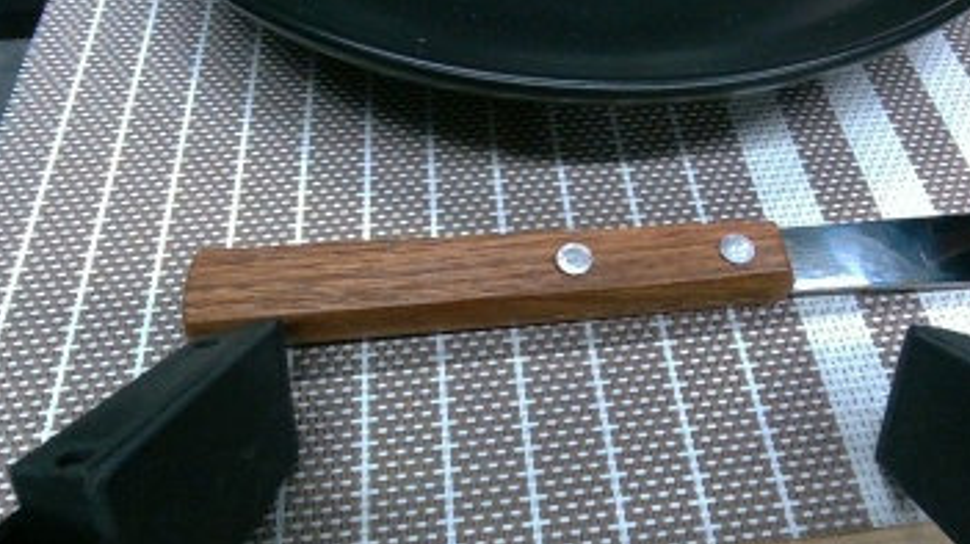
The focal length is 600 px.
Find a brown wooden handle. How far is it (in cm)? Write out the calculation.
Position in the image: (487, 280)
Endpoints: (185, 301), (789, 264)
Span in pixels = √((789 − 185)² + (301 − 264)²) = 605 px
Physical span ≈ 9.7 cm
Distance = focal length × physical span ÷ span in pixels = 600 × 9.7 ÷ 605 = 9.6 cm
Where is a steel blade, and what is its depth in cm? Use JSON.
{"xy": [954, 249], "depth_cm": 10.7}
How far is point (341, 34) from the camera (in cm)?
10.1
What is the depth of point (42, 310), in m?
0.105
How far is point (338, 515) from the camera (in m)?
0.090
